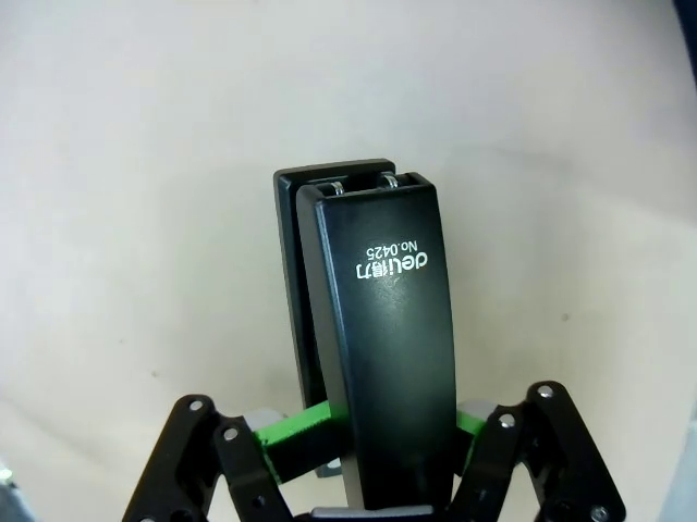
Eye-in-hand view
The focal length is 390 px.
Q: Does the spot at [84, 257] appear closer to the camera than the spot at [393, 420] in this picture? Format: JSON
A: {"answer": false}
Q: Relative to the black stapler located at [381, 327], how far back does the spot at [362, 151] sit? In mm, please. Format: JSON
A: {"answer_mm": 68}
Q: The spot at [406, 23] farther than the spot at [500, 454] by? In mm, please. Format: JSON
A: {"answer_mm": 58}
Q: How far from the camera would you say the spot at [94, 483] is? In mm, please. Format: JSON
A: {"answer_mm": 240}
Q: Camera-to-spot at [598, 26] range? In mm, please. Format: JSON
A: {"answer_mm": 131}
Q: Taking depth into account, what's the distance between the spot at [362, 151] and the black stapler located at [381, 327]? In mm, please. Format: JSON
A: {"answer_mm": 92}
